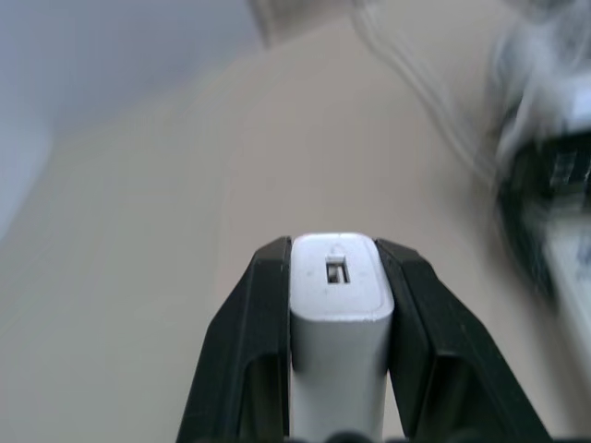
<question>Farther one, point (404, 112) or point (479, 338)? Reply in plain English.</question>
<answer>I'd go with point (404, 112).</answer>
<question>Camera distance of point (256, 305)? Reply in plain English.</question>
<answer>68 mm from the camera.</answer>
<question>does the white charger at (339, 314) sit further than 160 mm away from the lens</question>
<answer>no</answer>
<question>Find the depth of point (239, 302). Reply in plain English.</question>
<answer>Estimated at 70 mm.</answer>
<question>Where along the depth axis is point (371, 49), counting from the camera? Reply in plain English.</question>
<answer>Estimated at 519 mm.</answer>
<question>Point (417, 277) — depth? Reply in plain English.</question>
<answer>Somewhere near 75 mm.</answer>
